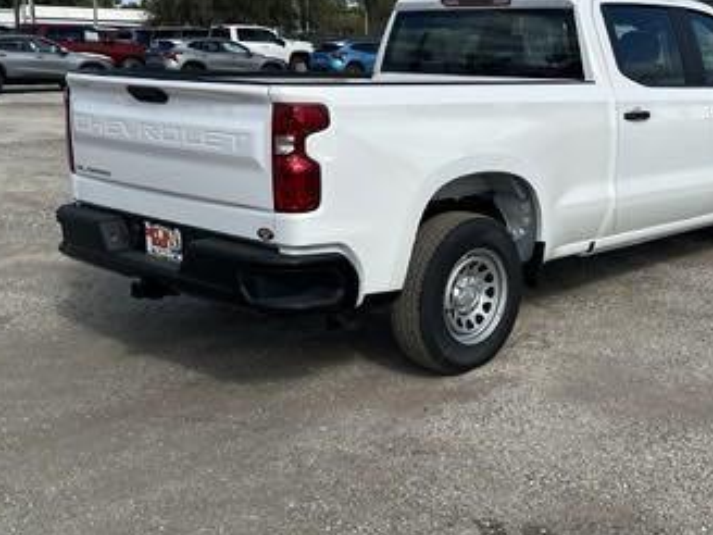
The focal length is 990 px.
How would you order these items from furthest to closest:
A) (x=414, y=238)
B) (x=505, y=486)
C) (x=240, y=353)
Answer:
1. (x=240, y=353)
2. (x=414, y=238)
3. (x=505, y=486)

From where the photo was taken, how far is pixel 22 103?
75.1ft

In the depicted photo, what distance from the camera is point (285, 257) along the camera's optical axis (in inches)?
159

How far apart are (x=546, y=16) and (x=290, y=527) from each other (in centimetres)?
333

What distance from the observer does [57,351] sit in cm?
543

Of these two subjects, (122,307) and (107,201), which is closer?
(107,201)

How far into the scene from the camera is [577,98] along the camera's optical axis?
5.11 metres

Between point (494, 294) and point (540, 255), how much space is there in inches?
16.5

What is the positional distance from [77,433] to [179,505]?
86 cm

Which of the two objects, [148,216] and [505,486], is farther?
[148,216]

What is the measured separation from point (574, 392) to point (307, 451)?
135cm

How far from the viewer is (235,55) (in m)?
30.0

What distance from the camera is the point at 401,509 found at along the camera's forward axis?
11.9 feet

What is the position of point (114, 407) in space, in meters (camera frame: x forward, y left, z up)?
(4.63, 1.08, -0.62)

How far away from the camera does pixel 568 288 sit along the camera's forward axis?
6433 millimetres

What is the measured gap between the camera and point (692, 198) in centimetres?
609

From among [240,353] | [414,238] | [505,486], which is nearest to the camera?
[505,486]

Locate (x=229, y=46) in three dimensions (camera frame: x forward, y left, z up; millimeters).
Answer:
(31059, 3894, 6832)

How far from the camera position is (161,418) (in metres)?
4.48

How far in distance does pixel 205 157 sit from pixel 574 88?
2022 millimetres

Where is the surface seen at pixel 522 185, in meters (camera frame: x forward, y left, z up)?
(4.96, -0.84, 0.41)

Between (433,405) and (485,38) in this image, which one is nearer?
(433,405)

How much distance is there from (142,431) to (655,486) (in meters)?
2.13
